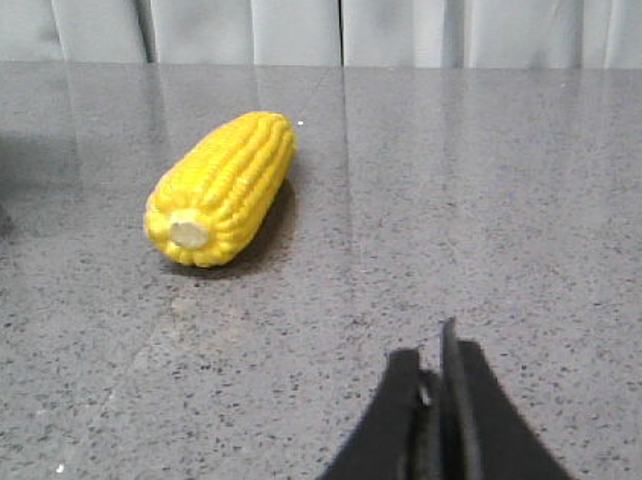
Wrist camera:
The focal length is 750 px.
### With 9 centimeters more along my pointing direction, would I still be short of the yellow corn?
yes

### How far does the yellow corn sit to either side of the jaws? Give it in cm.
10.1 to the left

